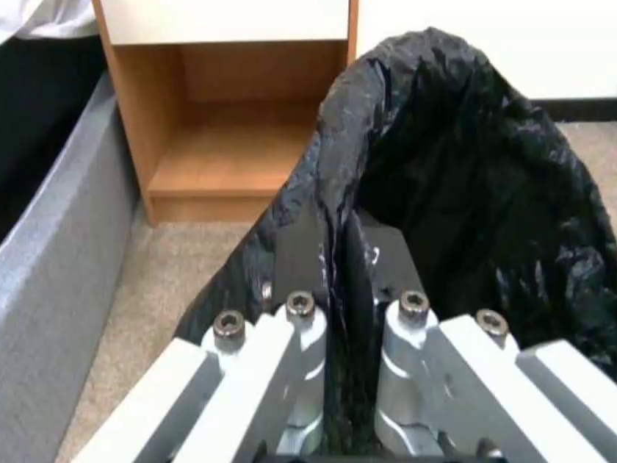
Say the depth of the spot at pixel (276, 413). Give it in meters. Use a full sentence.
The z-distance from the camera to the spot at pixel (276, 413) is 0.076 m.
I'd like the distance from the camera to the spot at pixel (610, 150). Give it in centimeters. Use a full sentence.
Measured from the camera, the spot at pixel (610, 150) is 88.5 cm away.
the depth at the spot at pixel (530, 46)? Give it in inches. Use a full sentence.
The spot at pixel (530, 46) has a depth from the camera of 34.1 in.
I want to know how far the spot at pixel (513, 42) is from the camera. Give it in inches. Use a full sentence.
In camera coordinates, the spot at pixel (513, 42) has a depth of 34.0 in.
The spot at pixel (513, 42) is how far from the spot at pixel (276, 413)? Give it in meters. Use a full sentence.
As the crow flies, the spot at pixel (276, 413) to the spot at pixel (513, 42) is 1.002 m.
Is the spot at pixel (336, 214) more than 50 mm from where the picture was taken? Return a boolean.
True
